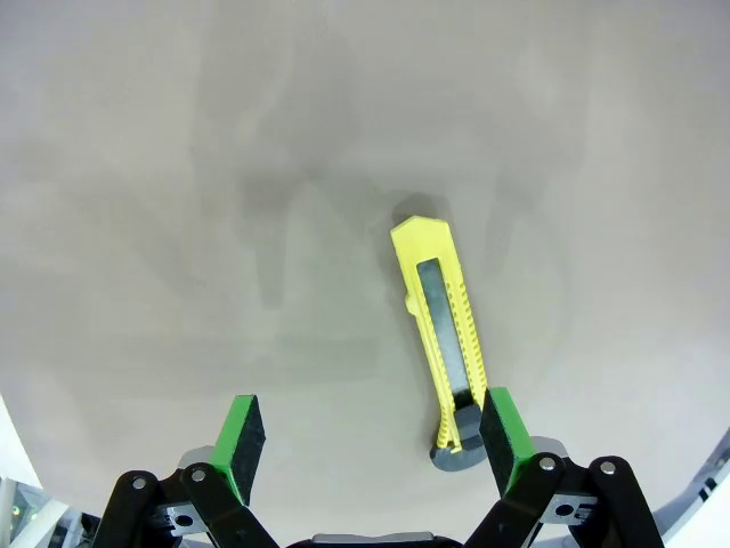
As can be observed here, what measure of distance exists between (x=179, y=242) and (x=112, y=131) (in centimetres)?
5.4

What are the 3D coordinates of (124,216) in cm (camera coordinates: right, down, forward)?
(-9.8, -2.7, 14.8)

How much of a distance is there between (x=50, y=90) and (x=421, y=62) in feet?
0.496

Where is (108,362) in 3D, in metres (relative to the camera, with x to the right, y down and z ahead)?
(-0.127, 0.040, 0.175)

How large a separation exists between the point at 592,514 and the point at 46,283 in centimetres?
23.3

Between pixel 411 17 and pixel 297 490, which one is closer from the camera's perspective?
pixel 411 17

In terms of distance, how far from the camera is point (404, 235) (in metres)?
0.156

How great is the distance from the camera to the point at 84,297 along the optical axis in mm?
160

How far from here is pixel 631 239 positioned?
0.173 m

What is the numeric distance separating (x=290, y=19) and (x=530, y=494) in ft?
0.549

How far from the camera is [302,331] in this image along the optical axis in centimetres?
17.7

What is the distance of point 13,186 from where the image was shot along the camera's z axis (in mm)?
134

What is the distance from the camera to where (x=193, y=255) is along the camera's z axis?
0.519 feet

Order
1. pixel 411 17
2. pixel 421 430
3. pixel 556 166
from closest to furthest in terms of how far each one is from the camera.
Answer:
pixel 411 17 → pixel 556 166 → pixel 421 430

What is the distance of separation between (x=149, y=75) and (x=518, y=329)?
0.193 m

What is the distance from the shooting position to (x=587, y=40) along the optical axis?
0.440 feet

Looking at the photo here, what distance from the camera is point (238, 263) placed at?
6.36 inches

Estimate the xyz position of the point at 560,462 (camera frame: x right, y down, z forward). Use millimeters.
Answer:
(55, 51, 101)

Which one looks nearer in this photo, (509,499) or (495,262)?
(509,499)

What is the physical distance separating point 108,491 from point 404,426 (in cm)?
20.4

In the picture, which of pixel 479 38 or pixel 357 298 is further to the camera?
pixel 357 298

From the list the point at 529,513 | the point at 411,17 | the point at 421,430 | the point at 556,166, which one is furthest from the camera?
the point at 421,430

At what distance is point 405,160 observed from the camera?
0.151 m
